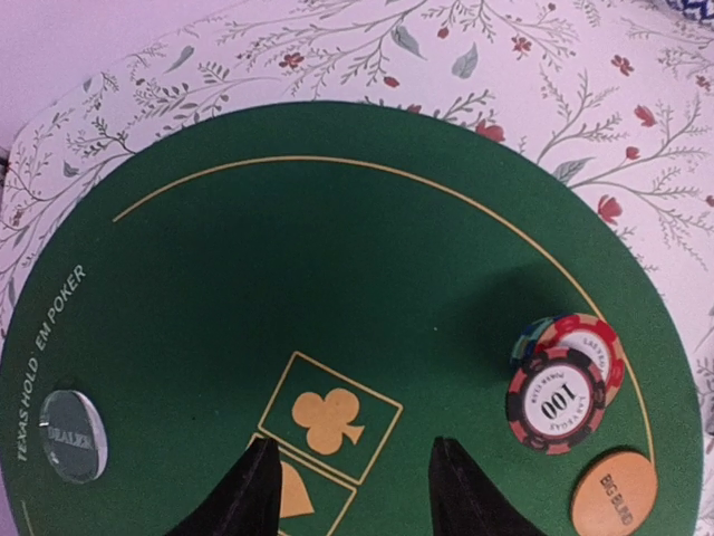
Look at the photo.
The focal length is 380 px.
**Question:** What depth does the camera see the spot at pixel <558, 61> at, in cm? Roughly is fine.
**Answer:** The z-distance from the camera to the spot at pixel <558, 61> is 18 cm.

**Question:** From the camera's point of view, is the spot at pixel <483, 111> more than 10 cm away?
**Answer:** Yes

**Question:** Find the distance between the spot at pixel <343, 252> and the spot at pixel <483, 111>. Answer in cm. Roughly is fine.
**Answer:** The real-world distance between the spot at pixel <343, 252> and the spot at pixel <483, 111> is approximately 11 cm.

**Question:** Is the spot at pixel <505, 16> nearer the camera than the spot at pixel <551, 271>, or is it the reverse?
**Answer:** Of the spot at pixel <551, 271> and the spot at pixel <505, 16>, the one nearer the lens is the spot at pixel <551, 271>.

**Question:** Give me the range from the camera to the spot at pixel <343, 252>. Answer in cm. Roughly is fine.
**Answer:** From where the picture was taken, the spot at pixel <343, 252> is about 18 cm away.

